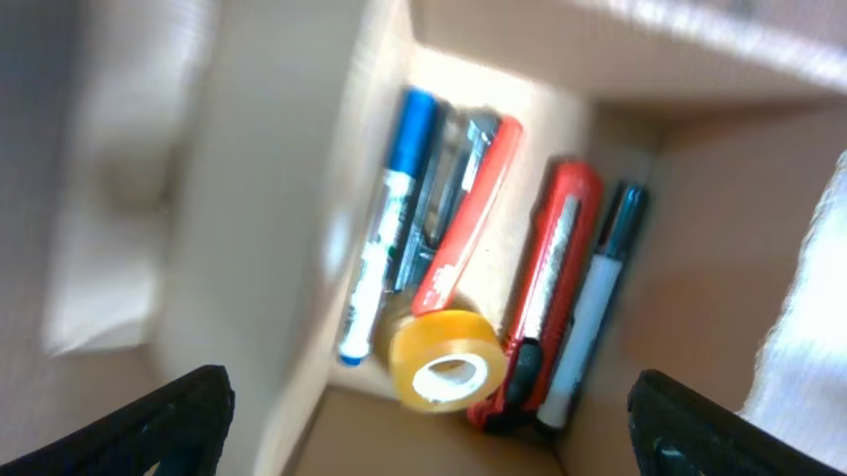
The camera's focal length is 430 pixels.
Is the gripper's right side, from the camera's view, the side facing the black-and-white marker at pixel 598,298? yes
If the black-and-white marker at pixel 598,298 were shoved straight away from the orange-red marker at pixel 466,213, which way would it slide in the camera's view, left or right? right
